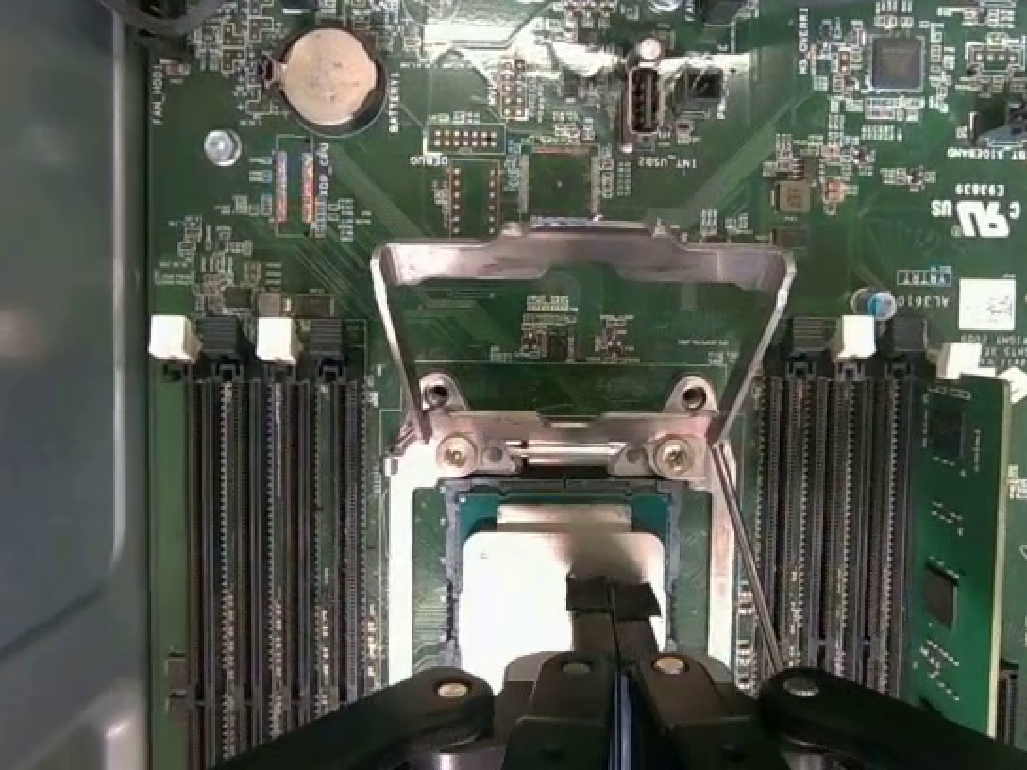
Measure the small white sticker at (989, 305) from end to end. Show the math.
Real span ≈ 1.3 cm
Edges: (959, 305), (1014, 305)
Span in pixels = 1014 − 959 = 55 px
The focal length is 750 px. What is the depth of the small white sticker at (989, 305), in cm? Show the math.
Depth = focal length × real span / span in pixels = 750 × 1.3 / 55 = 17.7 cm
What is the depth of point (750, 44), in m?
0.164
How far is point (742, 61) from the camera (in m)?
0.164
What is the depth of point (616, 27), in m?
0.163
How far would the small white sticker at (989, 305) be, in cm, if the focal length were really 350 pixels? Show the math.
Depth = focal length × real span / span in pixels = 350 × 1.3 / 55 = 8.3 cm
